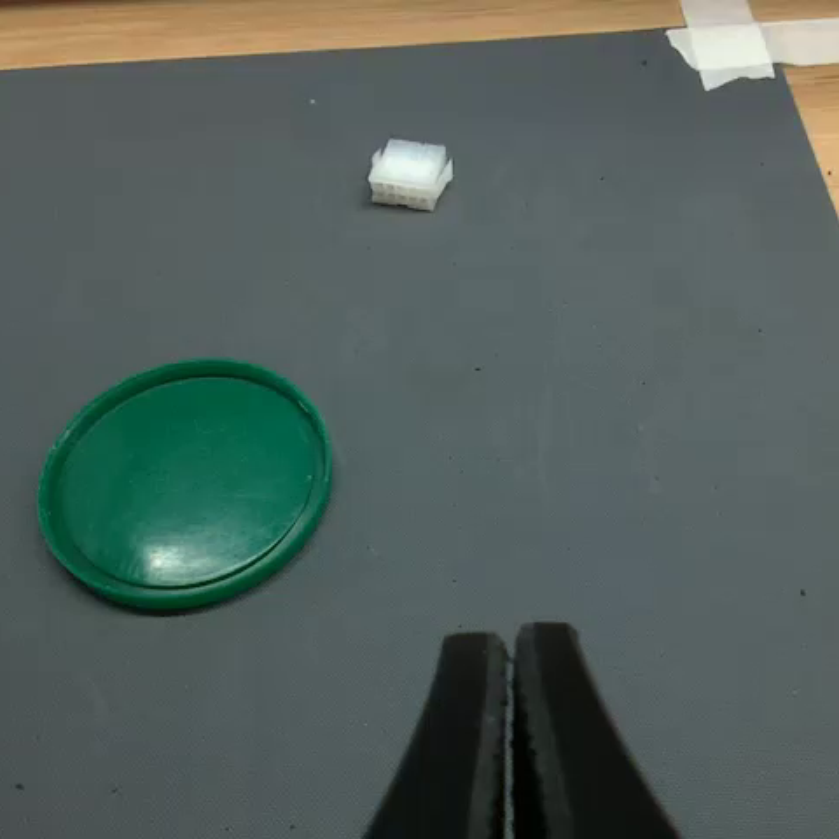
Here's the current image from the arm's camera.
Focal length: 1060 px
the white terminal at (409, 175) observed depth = 40.1 cm
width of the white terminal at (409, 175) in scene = 3.0 cm
